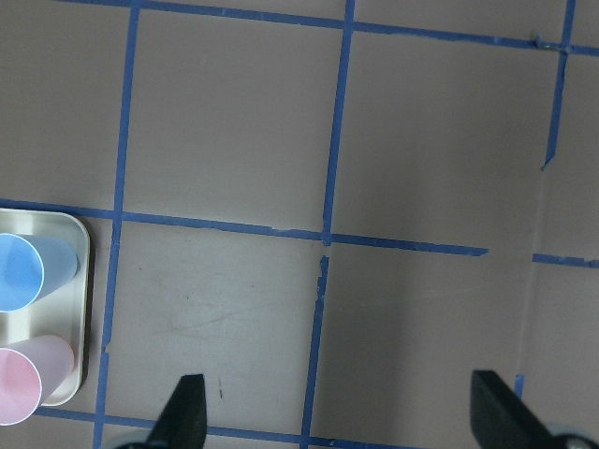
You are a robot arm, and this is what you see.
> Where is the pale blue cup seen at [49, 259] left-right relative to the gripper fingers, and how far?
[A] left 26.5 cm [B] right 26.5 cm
A
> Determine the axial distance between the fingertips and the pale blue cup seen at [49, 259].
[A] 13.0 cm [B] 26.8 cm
B
